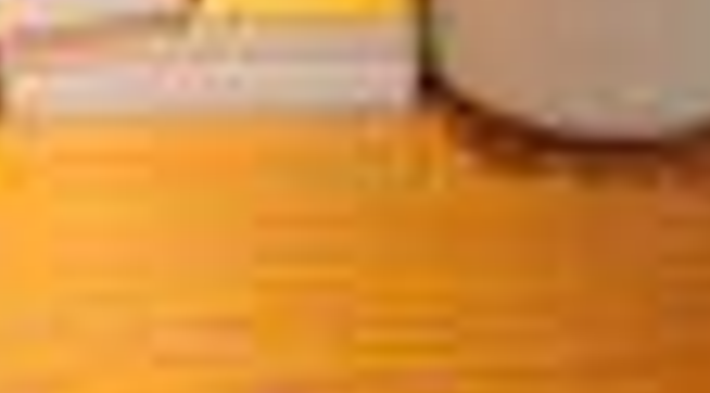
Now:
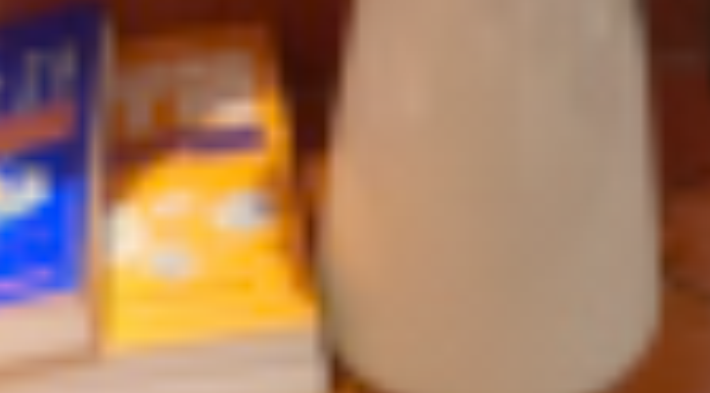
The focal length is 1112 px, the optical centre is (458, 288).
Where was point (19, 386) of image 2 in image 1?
[103, 52]
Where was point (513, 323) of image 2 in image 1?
[611, 24]
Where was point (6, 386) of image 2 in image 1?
[90, 50]
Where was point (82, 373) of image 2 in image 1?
[168, 42]
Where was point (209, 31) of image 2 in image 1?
out of view
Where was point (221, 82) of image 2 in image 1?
out of view
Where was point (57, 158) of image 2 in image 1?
out of view
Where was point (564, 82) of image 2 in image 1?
out of view
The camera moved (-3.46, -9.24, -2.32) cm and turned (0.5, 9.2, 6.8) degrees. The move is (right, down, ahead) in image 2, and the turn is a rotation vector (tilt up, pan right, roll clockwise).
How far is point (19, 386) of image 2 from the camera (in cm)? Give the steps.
Same point in image 1: (103, 52)
Lens distortion: too large to triangulate
Depth by eye ≈ 36.1 cm
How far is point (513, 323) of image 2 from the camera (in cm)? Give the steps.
Same point in image 1: (611, 24)
Lens distortion: small
With the camera's turn undone = (611, 24) rotated by (-0.5, -9.2, -6.8) degrees = (400, 30)
Parallax in y = 30 - 323 = -293 px
Pixels from centre = 30 - 288 = -258 px
Depth = (focal length × move down - pixels from centre × move ahead) / parallax = (1112 × (-9.24) - (-258) × (-2.32)) / (-293) = (-10274.88 - 598.56) / (-293) = -10873.44 / (-293) = 37.1 cm
